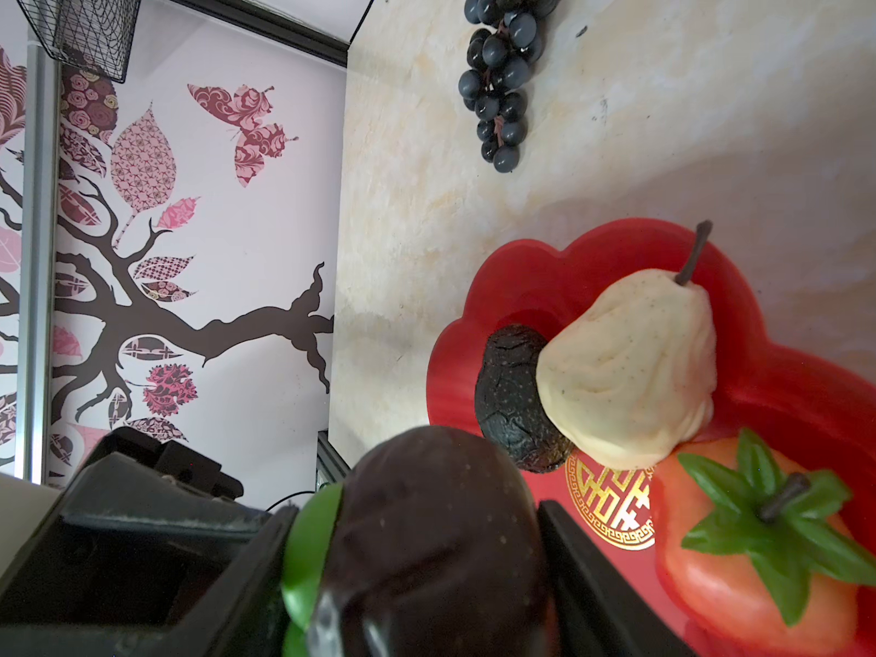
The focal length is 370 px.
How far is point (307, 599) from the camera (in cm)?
6.9
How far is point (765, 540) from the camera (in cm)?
10.6
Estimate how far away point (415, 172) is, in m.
0.43
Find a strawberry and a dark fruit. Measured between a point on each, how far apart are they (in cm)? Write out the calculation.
Strawberry: pixel (749, 546), depth ≈ 10.7 cm
Dark fruit: pixel (421, 499), depth ≈ 7.3 cm
Gap across the image ≈ 10.0 cm
Depth gap = 10.7 - 7.3 = 3.4 cm
Total distance = √(gap across the image² + depth gap²) = √(10.0² + 3.4²) = 10.6 cm
